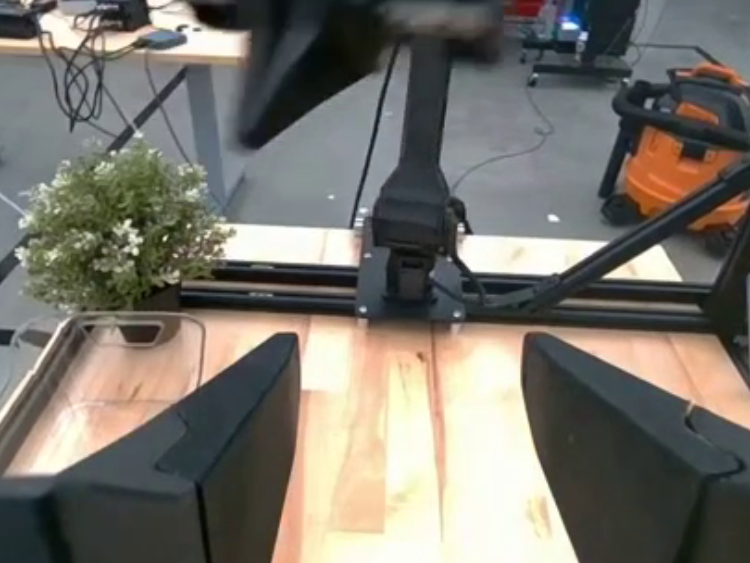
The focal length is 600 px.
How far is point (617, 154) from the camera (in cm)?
256.3
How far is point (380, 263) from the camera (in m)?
0.747
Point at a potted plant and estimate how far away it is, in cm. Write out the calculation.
Pixel: (126, 232)
Edges: (23, 227), (228, 227)
Apparent size = 228 - 23 = 205 px
Physical size ≈ 19.2 cm
Distance = focal length · physical size / apparent size = 600 · 19.2 / 205 = 56.2 cm
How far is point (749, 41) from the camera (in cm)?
407.2
